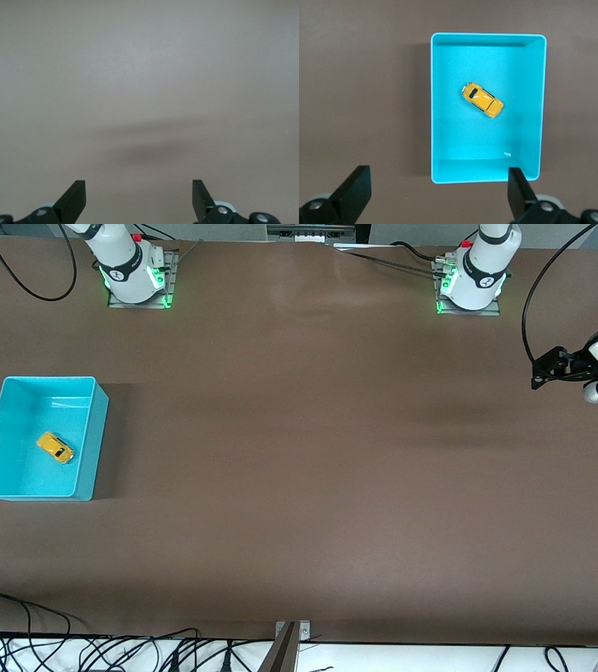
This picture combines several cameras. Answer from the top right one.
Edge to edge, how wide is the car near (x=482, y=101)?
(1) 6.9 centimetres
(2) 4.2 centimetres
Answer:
2
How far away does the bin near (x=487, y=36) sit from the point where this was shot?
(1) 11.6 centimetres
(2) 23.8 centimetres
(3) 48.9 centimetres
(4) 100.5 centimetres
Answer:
3
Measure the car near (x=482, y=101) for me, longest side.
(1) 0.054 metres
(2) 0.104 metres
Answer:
2
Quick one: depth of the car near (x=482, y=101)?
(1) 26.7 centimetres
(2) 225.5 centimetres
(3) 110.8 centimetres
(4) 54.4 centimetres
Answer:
4
